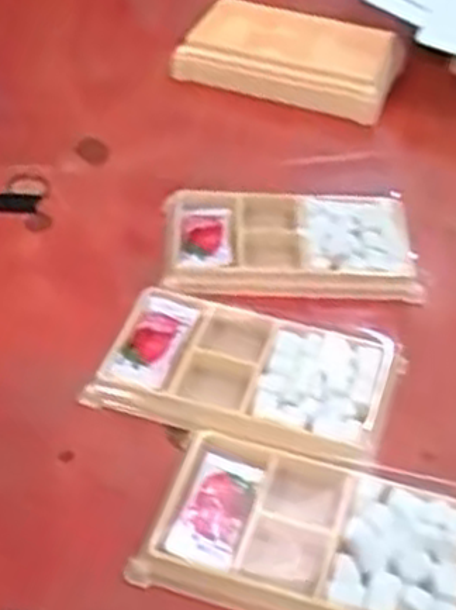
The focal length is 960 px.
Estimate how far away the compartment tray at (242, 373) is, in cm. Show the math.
Opposite edges: (109, 348), (389, 403)
True span ≈ 13.3 cm
Apparent span = sqrt((389 - 109)^2 + (403 - 348)^2) = 285 px
Distance from the camera = focal length * true span / apparent span = 960 * 13.3 / 285 = 44.8 cm
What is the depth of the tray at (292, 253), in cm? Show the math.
Opposite edges: (164, 240), (412, 250)
True span ≈ 13.3 cm
Apparent span = sqrt((412 - 164)^2 + (250 - 240)^2) = 248 px
Distance from the camera = focal length * true span / apparent span = 960 * 13.3 / 248 = 51.5 cm
